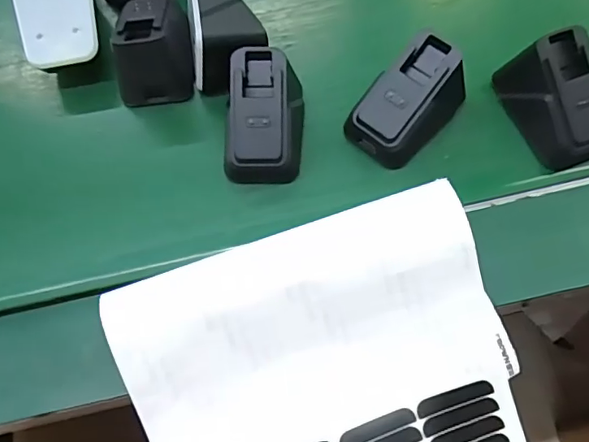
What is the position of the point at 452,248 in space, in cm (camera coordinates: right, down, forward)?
(7.1, 1.2, 22.7)

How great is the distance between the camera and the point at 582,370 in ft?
3.058

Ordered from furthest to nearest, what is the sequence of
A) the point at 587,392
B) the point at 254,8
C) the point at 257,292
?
the point at 587,392 > the point at 254,8 > the point at 257,292

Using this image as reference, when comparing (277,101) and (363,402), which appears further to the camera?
(277,101)

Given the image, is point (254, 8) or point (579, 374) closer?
point (254, 8)

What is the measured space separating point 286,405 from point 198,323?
56 millimetres

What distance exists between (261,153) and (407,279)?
10.1cm

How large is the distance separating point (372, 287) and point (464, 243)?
0.151ft

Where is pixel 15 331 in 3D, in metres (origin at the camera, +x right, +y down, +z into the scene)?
(-0.289, 0.114, 0.522)

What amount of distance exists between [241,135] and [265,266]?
81 mm

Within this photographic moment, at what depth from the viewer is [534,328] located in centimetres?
93.9

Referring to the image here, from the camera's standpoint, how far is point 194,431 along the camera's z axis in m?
0.232

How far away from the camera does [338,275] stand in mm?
225

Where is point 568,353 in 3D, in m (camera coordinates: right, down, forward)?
(0.509, 0.247, 0.936)

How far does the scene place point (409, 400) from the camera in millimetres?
236

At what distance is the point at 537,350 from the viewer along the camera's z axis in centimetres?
93.3

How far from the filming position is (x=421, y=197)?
230mm

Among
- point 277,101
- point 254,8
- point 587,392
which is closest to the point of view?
point 277,101

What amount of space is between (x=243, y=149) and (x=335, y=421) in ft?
0.469

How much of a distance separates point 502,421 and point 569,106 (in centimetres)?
16.2

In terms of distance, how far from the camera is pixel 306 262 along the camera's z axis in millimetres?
223

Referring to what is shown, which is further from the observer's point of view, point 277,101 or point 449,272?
point 277,101

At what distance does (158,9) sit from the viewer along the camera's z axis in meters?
0.297
